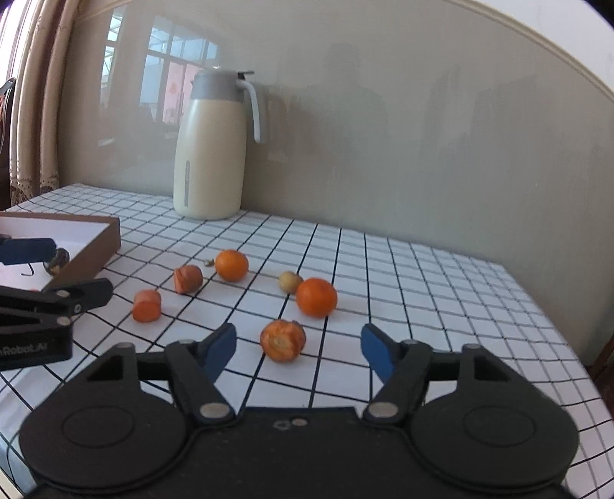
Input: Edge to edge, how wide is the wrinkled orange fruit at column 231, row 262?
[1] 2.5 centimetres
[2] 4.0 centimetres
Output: [2] 4.0 centimetres
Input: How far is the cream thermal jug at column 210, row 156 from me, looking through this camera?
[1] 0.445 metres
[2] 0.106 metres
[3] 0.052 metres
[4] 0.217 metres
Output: [1] 0.445 metres
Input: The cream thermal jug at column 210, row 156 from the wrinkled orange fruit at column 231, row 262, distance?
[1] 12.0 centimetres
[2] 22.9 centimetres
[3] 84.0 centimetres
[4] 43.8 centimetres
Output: [2] 22.9 centimetres
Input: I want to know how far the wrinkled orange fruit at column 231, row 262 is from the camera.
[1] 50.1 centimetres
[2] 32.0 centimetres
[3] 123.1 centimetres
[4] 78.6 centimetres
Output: [2] 32.0 centimetres
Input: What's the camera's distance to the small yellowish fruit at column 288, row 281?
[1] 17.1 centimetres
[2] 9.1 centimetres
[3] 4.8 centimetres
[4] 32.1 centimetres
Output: [4] 32.1 centimetres
